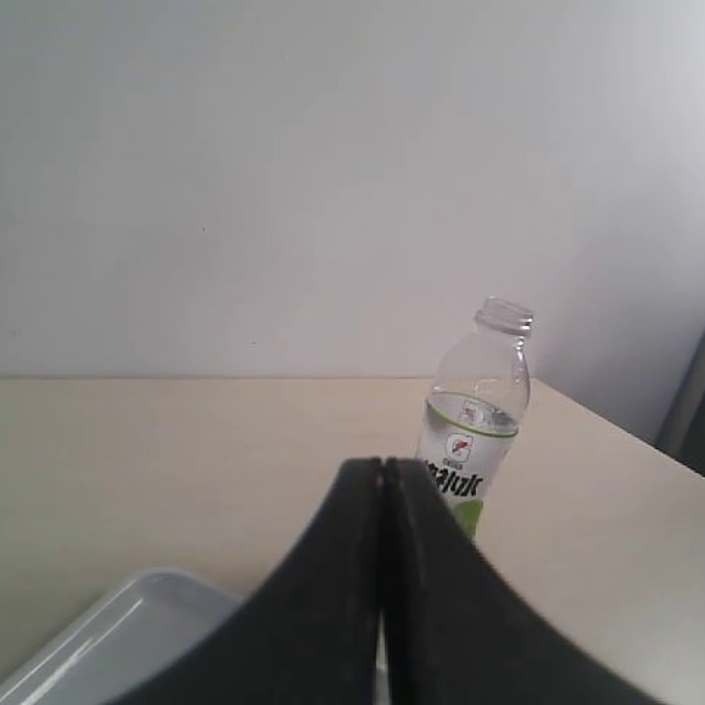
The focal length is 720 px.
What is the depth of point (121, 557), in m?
0.482
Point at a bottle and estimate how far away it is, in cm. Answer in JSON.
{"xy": [478, 400], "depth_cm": 49.2}
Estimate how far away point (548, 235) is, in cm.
97.5
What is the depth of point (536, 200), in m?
0.937
